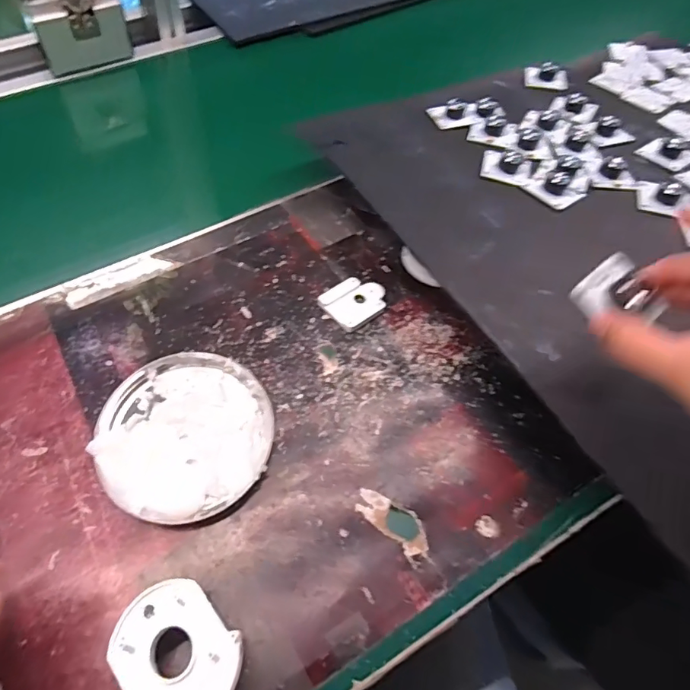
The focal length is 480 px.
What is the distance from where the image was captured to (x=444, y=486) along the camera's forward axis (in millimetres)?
360

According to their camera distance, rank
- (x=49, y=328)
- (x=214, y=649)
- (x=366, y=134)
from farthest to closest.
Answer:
(x=366, y=134) > (x=49, y=328) > (x=214, y=649)

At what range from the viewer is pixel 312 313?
0.432 meters

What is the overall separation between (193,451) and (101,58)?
2.087 feet

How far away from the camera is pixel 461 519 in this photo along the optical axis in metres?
0.350

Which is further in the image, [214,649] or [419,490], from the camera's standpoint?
[419,490]

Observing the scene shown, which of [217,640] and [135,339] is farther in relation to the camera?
[135,339]

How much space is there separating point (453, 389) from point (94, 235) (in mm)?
869

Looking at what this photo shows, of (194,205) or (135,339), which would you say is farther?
(194,205)

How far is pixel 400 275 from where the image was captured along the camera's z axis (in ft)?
1.530

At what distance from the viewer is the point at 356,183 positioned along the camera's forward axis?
1.473 feet

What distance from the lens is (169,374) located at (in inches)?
15.06

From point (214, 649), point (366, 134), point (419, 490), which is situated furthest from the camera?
point (366, 134)

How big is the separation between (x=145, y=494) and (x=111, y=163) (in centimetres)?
77.6

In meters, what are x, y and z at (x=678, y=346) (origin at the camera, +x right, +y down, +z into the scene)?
(0.168, -0.001, 0.276)

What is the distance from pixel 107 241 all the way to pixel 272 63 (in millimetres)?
504

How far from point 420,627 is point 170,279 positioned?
335mm

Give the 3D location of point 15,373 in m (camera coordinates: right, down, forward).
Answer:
(-0.276, 0.023, 0.369)

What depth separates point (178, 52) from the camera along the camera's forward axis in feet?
2.405

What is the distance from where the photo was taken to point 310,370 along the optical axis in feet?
1.314

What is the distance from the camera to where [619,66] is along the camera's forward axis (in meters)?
0.633

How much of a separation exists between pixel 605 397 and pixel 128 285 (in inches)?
15.47

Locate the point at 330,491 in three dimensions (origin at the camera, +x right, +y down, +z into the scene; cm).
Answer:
(-1.3, 10.1, 34.9)
